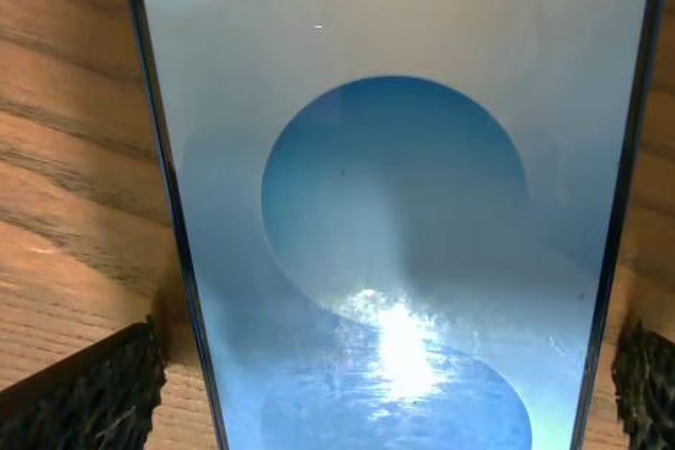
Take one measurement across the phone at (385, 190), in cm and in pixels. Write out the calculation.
Physical size: about 7.9 cm
Edge pixels: (168, 190), (626, 190)
Apparent size = 626 - 168 = 458 px
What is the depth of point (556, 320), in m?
0.087
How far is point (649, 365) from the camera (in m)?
0.086
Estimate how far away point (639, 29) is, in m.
0.071
